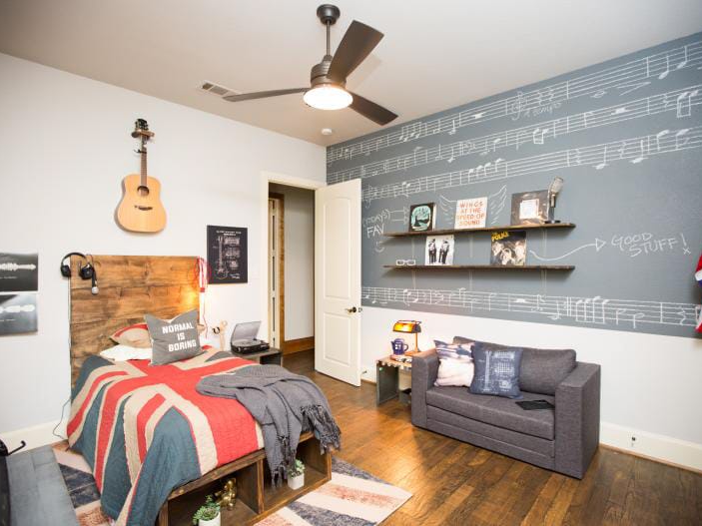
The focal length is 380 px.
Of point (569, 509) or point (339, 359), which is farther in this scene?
point (339, 359)

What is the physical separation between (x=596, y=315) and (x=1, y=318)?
4.30 meters

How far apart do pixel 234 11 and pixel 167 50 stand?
0.73 meters

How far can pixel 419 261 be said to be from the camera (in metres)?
3.92

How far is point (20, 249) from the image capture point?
2.81 m

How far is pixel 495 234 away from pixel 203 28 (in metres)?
2.69

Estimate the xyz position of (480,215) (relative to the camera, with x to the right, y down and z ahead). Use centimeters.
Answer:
(119, -44, 346)

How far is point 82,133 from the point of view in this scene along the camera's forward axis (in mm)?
3071

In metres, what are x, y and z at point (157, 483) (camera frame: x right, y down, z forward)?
(-0.87, 1.00, 1.75)

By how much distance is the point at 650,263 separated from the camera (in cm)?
261

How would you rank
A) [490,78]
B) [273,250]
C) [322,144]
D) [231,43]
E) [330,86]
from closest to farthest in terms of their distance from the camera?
[330,86] < [231,43] < [490,78] < [322,144] < [273,250]

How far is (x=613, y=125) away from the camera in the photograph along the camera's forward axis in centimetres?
275

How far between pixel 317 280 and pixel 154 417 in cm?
295

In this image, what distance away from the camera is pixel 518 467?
2.53 m

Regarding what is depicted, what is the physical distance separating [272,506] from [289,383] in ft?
2.15

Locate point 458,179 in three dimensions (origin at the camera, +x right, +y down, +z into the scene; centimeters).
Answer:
(104, -81, 365)

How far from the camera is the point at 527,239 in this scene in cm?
315

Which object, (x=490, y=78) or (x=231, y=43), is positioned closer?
(x=231, y=43)

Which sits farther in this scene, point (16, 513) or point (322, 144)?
point (322, 144)

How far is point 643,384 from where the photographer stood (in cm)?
264

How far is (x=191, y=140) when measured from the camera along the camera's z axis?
368 centimetres

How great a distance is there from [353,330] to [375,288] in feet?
1.77

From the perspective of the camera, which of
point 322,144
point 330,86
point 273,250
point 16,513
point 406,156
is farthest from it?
point 273,250
